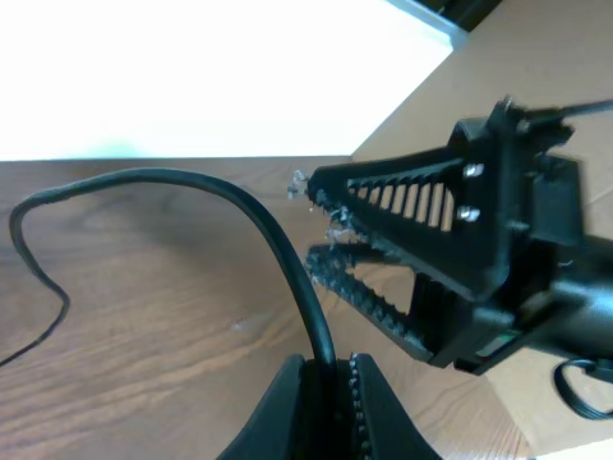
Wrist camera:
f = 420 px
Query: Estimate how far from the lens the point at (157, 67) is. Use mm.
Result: 534 mm.
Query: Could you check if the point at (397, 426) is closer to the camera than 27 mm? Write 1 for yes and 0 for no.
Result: 0
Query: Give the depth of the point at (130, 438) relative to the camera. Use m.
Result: 0.46 m.
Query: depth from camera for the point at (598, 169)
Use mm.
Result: 708 mm.
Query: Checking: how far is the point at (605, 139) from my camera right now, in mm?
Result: 695 mm.
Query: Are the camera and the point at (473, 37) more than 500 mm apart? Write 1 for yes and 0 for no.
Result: 1
